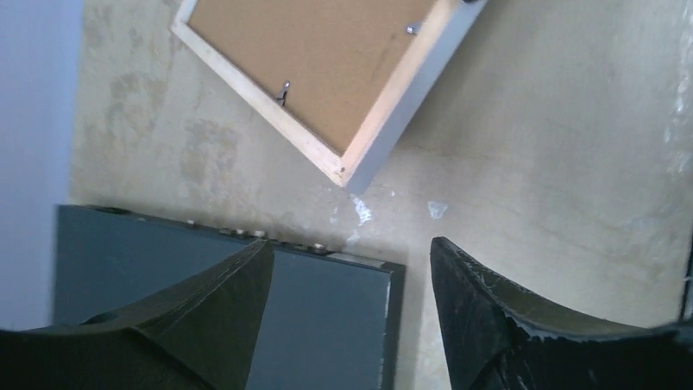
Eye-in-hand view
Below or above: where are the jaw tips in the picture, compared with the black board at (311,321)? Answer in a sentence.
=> In the picture, the jaw tips are above the black board at (311,321).
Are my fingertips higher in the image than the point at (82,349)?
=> Yes.
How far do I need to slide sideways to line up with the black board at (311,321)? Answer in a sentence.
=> The horizontal offset in the image from the tool tip to the black board at (311,321) is 4 cm left.
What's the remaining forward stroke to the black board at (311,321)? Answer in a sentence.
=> In the gripper's forward direction, the gap from the tips to the black board at (311,321) measures 5 cm.
